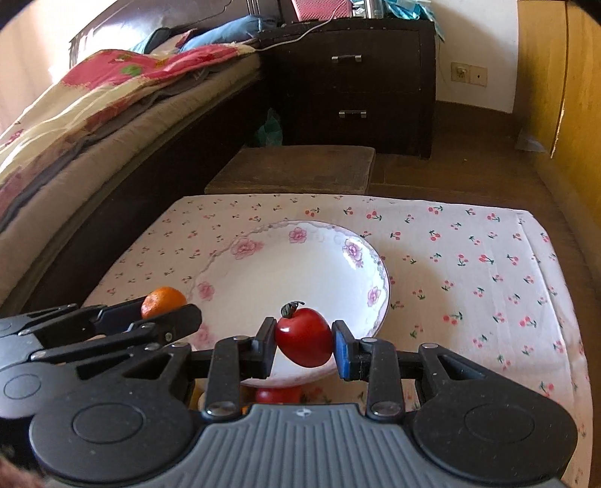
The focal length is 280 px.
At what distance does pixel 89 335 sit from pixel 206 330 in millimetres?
111

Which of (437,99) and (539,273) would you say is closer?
(539,273)

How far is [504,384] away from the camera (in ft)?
0.18

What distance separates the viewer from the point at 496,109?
0.92 metres

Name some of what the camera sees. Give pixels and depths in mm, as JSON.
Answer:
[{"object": "brown stool", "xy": [297, 169], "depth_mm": 448}, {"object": "bed", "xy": [94, 124], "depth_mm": 332}, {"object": "stem", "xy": [290, 309], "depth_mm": 135}, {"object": "dark nightstand", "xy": [349, 83], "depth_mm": 756}, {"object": "cherry-print cloth", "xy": [470, 263], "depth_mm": 262}]

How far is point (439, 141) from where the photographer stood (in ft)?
3.16

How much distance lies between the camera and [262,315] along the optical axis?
0.846 feet

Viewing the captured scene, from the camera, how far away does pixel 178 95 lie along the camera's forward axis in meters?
0.49

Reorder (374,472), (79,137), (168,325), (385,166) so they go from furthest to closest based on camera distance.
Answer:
(385,166) > (79,137) > (168,325) > (374,472)

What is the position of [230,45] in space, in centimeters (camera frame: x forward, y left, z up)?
(61.0, 21.2, 62.4)

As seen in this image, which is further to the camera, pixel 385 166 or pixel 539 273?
pixel 385 166

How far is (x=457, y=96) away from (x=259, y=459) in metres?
1.39

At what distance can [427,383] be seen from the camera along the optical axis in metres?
0.07

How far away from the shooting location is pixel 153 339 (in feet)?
0.40

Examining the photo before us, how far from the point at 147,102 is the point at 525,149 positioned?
1.31 m

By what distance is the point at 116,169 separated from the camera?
377 millimetres

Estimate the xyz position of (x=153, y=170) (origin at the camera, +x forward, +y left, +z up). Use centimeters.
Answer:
(45.0, 27.9, 16.9)

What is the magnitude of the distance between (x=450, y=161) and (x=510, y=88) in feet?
1.93
